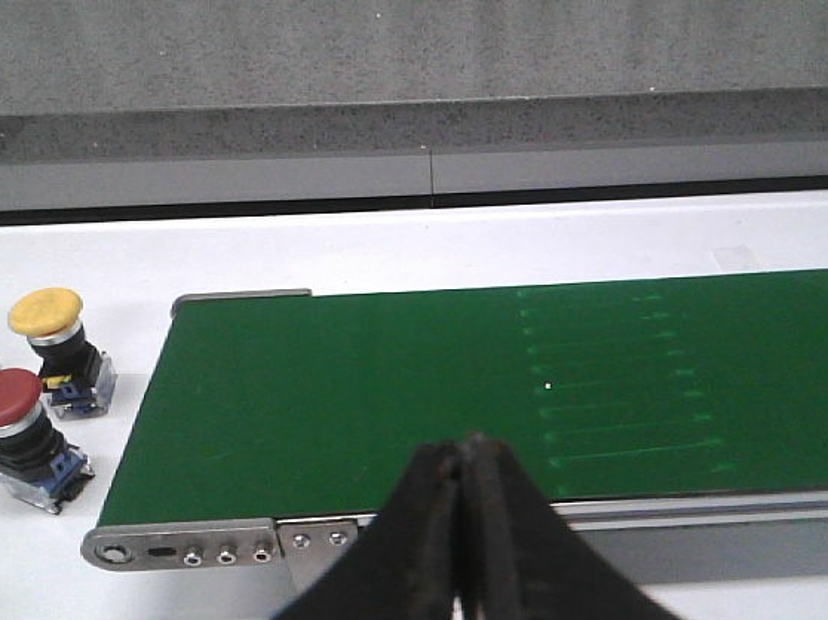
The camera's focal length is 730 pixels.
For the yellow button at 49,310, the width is 0.036 m.
